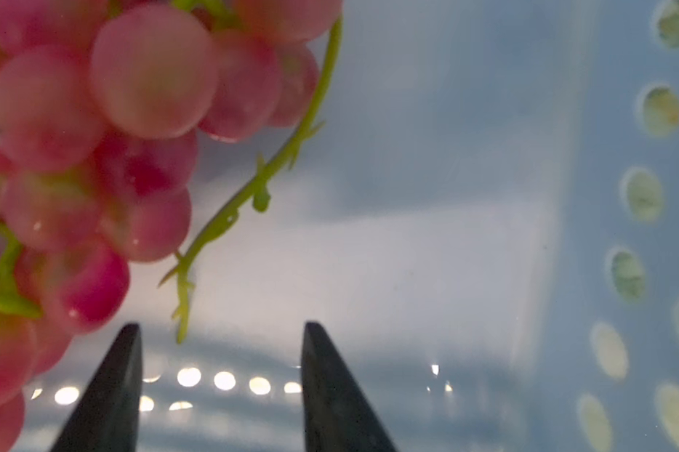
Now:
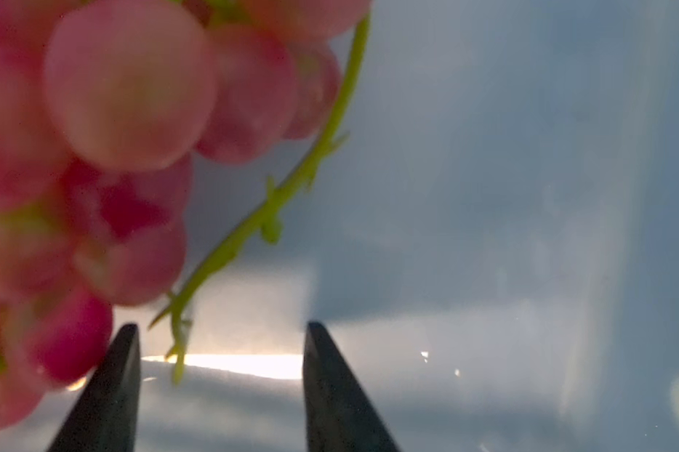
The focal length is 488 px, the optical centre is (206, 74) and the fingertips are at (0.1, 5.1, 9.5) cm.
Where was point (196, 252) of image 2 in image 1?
[199, 217]
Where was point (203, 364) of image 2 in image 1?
[205, 322]
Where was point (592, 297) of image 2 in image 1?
[532, 259]
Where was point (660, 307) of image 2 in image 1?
[583, 261]
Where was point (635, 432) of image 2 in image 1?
[567, 375]
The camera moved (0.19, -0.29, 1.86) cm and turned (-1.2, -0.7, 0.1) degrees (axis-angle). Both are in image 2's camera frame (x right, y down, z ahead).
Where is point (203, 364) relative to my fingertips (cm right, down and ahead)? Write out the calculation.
In image 1: (205, 322)
Lens distortion: small
Without the rotation = (205, 322) rotated by (1.2, 0.7, -0.1) degrees = (211, 309)
Disparity in y = 309 - 364 = -55 px
Pixels from centre = 309 - 74 = 235 px
Depth = (focal length * move down - pixels from centre * move ahead) / disparity = (488 * (-0.29) - 235 * 1.86) / (-55) = (-141.52 - 437.1) / (-55) = -578.62 / (-55) = 10.5 cm
Right of the camera ≈ -0.1 cm
Down from the camera ≈ 5.9 cm
Offset = (right, down, depth) - fingertips = (-0.1, 5.9, 10.5) - (0.1, 5.1, 9.5) = (-0.2, 0.8, 1.0) cm
Between the fingers? maybe
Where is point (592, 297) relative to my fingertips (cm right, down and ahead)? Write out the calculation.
In image 1: (532, 259)
Lens distortion: small
Without the rotation = (532, 259) rotated by (1.2, 0.7, -0.1) degrees = (538, 248)
Disparity in x = 538 - 592 = -54 px
Pixels from centre = 538 - 206 = 332 px
Depth = (focal length * move right - pixels from centre * move ahead) / disparity = (488 * 0.19 - 332 * 1.86) / (-54) = (92.72 - 617.52) / (-54) = -524.8 / (-54) = 9.7 cm
Right of the camera ≈ 7.7 cm
Down from the camera ≈ 4.2 cm
Offset = (right, down, depth) - fingertips = (7.7, 4.2, 9.7) - (0.1, 5.1, 9.5) = (7.6, -0.9, 0.2) cm
Between the fingers? no
